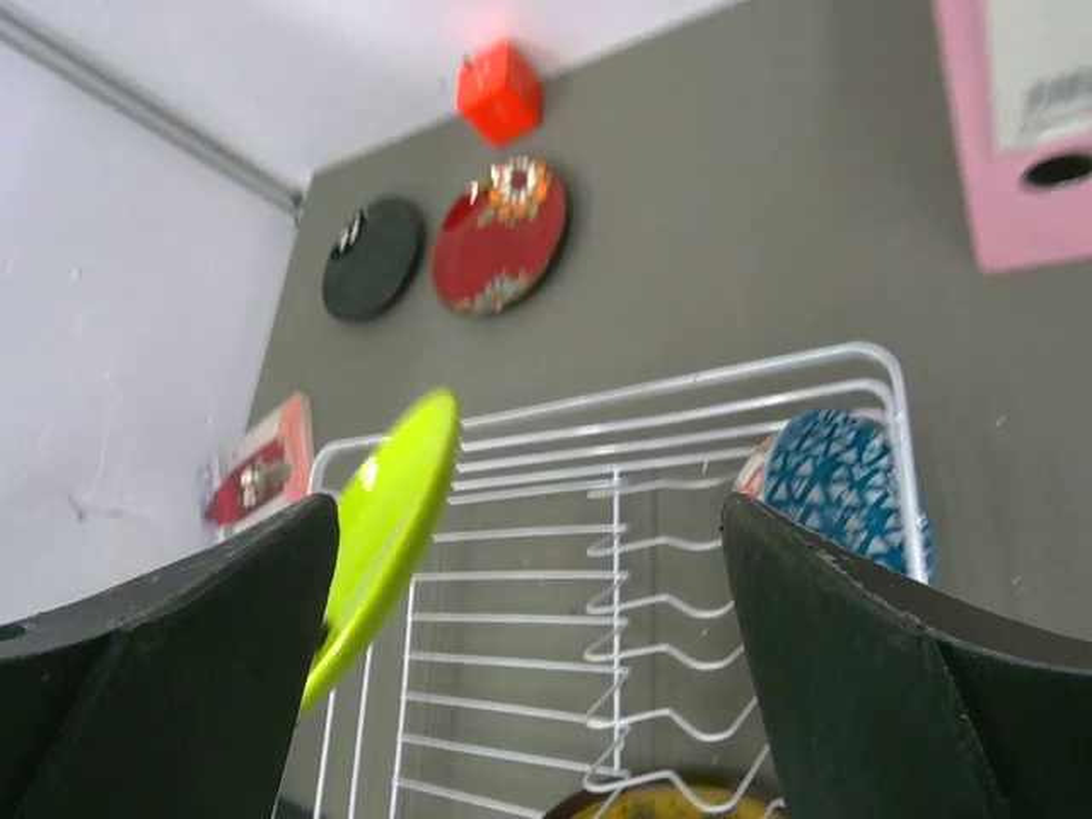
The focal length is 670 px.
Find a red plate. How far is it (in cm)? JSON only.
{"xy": [499, 239], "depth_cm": 62.5}
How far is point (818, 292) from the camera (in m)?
0.438
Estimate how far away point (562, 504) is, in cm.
50.4
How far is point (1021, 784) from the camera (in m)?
0.061
